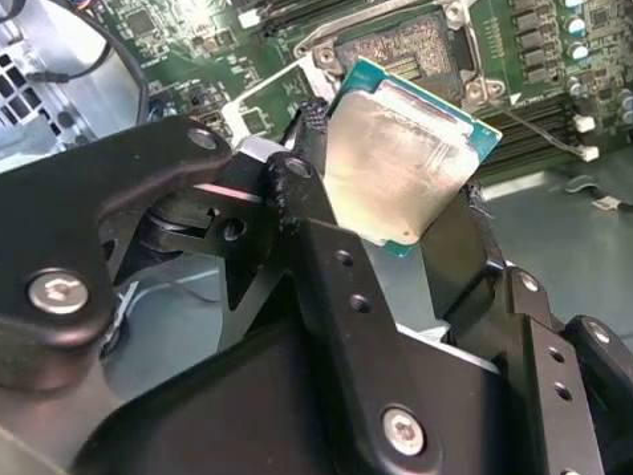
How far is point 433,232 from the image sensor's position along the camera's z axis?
0.15 metres

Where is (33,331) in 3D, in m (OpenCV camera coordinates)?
(-0.030, 0.010, 0.058)

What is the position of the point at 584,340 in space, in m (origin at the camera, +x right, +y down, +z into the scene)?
(0.056, 0.021, 0.107)

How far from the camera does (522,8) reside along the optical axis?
0.835ft

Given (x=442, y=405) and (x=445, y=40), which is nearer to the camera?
(x=442, y=405)

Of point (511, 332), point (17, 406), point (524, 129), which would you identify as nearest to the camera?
point (17, 406)

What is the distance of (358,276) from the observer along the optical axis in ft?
0.28

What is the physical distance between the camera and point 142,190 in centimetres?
8.6

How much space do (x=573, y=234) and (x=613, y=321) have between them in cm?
6.2

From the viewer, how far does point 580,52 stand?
25.9cm

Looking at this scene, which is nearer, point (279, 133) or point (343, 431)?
point (343, 431)

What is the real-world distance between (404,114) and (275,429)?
0.303 ft

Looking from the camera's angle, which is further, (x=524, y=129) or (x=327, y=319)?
(x=524, y=129)

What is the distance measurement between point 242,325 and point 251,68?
220 millimetres

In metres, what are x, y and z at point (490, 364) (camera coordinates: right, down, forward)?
(0.031, 0.022, 0.093)

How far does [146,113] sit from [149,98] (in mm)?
25

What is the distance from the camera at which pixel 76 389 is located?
6.4 centimetres

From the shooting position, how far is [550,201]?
30.1cm

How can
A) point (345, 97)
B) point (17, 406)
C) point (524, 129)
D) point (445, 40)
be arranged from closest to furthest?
point (17, 406) < point (345, 97) < point (445, 40) < point (524, 129)

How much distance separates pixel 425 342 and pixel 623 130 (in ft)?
0.90

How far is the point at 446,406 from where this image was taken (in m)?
0.08

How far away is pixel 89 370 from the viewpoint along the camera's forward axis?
0.07 m

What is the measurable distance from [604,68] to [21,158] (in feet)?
0.97
